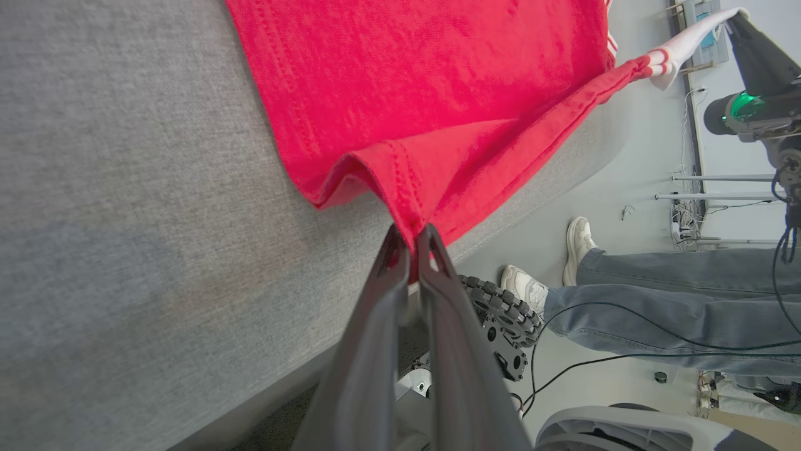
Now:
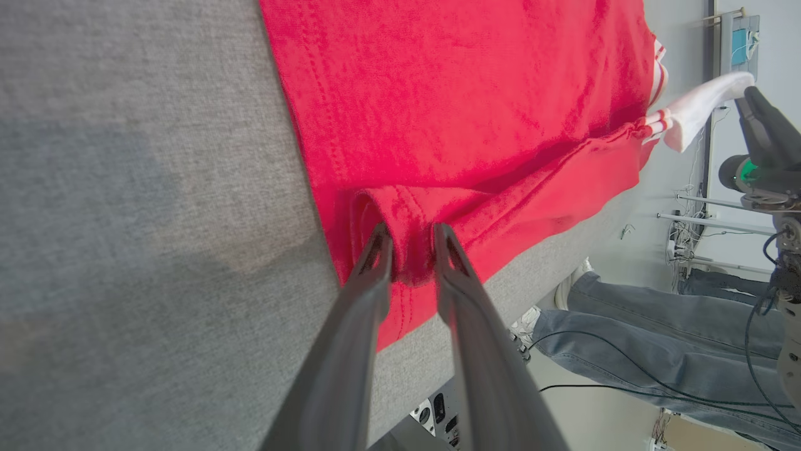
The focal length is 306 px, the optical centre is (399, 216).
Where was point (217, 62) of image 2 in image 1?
out of view
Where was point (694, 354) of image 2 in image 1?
[716, 302]
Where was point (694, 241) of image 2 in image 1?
[698, 222]
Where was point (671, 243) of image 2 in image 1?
[675, 225]
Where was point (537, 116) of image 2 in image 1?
out of view
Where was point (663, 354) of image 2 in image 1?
[684, 309]
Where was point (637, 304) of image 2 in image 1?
[648, 269]
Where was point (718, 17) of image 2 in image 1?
[680, 6]
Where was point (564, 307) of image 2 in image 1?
[573, 283]
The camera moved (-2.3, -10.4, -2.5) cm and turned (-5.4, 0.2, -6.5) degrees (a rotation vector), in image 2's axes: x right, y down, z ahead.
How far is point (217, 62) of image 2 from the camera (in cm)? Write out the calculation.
Same point in image 1: out of view, so can't triangulate
Depth by eye ≈ 8.3 cm
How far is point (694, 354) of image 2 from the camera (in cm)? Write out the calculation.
Same point in image 1: (716, 302)
Lens distortion: too large to triangulate
Depth by eye ≈ 59.0 cm
